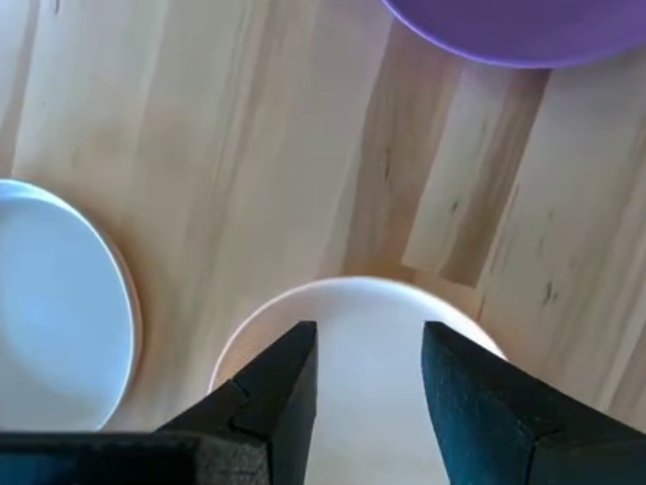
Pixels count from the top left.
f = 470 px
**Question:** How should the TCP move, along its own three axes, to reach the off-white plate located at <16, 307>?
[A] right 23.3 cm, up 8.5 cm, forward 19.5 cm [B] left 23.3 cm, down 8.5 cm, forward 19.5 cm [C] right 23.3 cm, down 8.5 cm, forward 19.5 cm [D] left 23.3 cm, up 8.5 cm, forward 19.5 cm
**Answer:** B

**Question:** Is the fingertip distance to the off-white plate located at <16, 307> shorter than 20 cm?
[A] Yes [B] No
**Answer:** B

